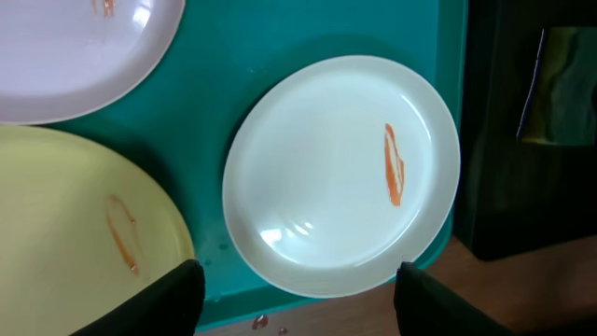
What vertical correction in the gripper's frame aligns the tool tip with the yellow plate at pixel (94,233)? Down 5.6cm
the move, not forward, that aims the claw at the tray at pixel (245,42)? Left 3.5cm / up 6.0cm
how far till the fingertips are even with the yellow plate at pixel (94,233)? ~9.1cm
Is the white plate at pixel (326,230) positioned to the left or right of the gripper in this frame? Right
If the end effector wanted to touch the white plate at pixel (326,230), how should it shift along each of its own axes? Right 2.2cm / down 8.3cm / forward 13.2cm
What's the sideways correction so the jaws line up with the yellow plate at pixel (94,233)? Left 13.8cm
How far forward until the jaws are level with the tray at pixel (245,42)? ~14.1cm
